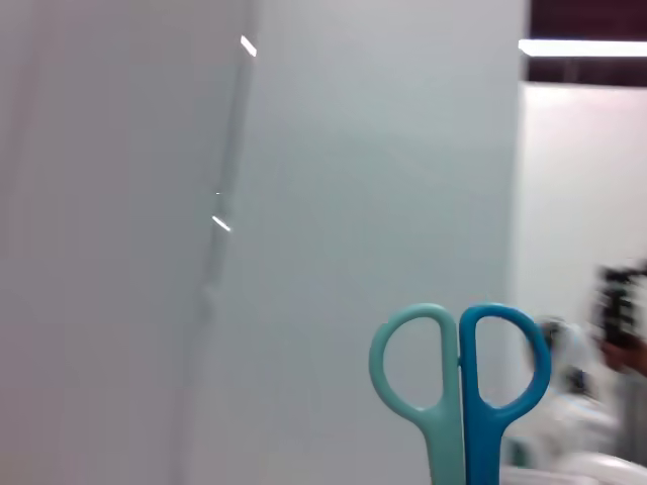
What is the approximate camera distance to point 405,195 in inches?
32.95

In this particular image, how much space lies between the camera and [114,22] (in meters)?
0.581

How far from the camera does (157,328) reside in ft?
2.311

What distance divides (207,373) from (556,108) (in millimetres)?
2819

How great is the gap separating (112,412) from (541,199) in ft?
8.532

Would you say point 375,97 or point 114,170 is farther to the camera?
point 375,97

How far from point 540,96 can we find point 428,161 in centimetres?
259.6

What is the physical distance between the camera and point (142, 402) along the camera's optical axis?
0.687 metres

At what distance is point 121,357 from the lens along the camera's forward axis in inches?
25.07

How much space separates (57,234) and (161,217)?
0.176 m

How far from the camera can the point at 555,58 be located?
3744 millimetres

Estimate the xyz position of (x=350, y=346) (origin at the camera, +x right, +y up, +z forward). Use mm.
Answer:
(44, -132, 805)

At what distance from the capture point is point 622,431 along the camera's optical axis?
75.45 inches

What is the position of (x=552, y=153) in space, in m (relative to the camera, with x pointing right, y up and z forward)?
(1.120, 0.439, 2.948)

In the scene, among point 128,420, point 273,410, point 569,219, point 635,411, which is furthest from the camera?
point 569,219

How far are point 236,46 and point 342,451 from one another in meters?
0.558

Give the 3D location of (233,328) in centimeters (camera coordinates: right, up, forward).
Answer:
(-11.3, -11.4, 83.5)

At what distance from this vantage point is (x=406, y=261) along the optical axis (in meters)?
0.817

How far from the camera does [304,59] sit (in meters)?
0.907

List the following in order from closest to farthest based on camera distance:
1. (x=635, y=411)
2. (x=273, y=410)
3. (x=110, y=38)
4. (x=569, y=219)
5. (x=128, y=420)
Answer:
(x=110, y=38) < (x=128, y=420) < (x=273, y=410) < (x=635, y=411) < (x=569, y=219)

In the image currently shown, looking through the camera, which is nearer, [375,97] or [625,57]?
[375,97]

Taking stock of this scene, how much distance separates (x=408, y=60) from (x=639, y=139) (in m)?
2.355

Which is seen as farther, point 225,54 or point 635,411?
point 635,411
